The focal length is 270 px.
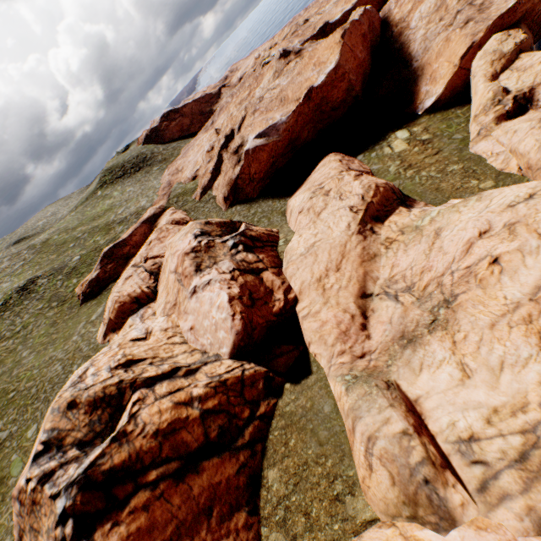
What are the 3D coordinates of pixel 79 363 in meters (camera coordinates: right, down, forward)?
(-18.17, 8.86, 25.67)

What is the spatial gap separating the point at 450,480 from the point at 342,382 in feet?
19.3

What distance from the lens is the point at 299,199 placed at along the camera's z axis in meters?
27.5

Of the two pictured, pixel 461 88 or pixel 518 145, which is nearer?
pixel 518 145

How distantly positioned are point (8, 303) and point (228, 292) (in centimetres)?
4029

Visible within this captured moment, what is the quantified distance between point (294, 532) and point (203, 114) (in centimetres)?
8050

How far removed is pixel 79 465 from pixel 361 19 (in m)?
56.5

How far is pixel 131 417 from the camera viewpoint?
14.3 m

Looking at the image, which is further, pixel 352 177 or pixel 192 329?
pixel 352 177

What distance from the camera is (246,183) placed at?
117 feet

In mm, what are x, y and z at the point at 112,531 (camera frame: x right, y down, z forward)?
(-6780, 11215, 11633)

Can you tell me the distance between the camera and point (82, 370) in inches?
693

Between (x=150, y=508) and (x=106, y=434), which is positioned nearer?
(x=150, y=508)

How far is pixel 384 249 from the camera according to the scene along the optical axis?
64.3 ft

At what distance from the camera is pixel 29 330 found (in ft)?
111

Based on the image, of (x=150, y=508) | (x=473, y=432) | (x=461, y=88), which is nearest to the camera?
(x=473, y=432)

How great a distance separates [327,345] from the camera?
56.7 ft

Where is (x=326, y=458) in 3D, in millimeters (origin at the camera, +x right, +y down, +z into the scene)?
(2869, 9599, 13805)

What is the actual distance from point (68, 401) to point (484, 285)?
2297 centimetres

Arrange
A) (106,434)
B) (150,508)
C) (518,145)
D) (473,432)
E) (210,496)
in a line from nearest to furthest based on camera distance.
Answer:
(473,432) < (150,508) < (210,496) < (106,434) < (518,145)

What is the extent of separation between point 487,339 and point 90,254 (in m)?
48.1

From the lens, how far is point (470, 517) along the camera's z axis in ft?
31.7

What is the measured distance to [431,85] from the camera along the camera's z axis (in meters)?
32.0
